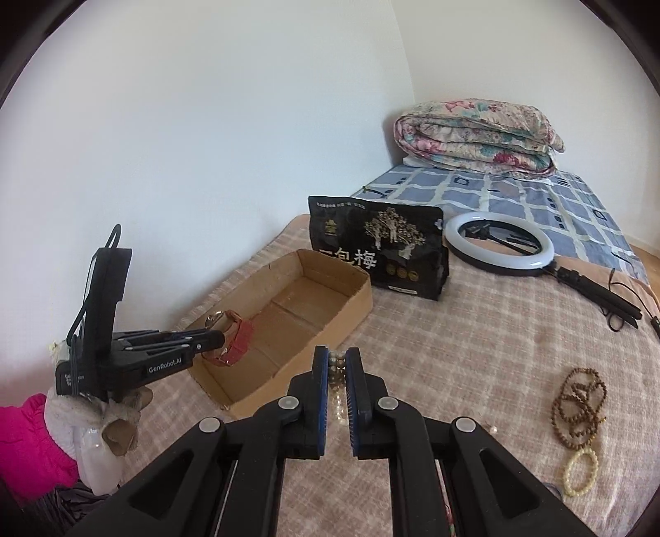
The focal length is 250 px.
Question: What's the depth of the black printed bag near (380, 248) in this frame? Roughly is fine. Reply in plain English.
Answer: In camera coordinates, the black printed bag near (380, 248) has a depth of 0.39 meters.

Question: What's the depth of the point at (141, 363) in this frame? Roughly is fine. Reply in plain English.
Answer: In camera coordinates, the point at (141, 363) has a depth of 0.14 meters.

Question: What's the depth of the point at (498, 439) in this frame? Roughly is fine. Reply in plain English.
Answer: In camera coordinates, the point at (498, 439) has a depth of 0.19 meters.

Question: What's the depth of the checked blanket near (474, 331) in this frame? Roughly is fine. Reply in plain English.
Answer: In camera coordinates, the checked blanket near (474, 331) has a depth of 0.31 meters.

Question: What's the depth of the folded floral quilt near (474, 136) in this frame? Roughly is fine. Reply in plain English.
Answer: In camera coordinates, the folded floral quilt near (474, 136) has a depth of 0.78 meters.

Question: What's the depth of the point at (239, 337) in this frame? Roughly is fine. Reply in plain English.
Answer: In camera coordinates, the point at (239, 337) has a depth of 0.24 meters.

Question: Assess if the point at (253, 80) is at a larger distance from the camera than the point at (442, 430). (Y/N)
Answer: Y.

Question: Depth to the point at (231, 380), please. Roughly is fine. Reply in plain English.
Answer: Seen from the camera, the point at (231, 380) lies at a depth of 0.32 meters.

